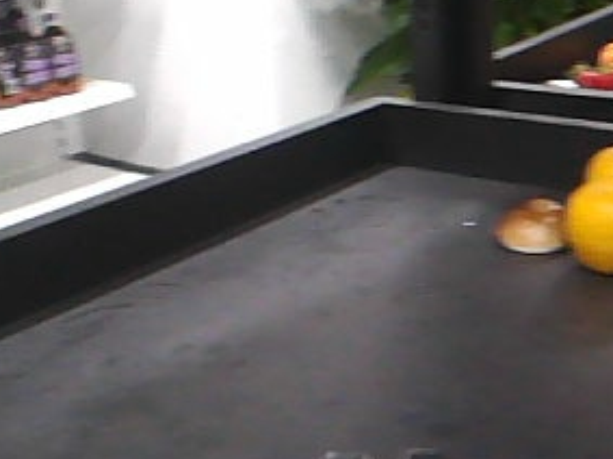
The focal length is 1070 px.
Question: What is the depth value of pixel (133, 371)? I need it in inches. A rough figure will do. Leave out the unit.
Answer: 30

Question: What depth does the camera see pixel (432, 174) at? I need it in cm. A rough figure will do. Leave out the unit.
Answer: 115

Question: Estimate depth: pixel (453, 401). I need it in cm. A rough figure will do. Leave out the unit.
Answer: 69

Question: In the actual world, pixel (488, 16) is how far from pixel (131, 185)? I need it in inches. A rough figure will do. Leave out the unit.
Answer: 18

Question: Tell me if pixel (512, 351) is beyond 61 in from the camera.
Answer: No

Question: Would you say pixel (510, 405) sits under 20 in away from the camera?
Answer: No

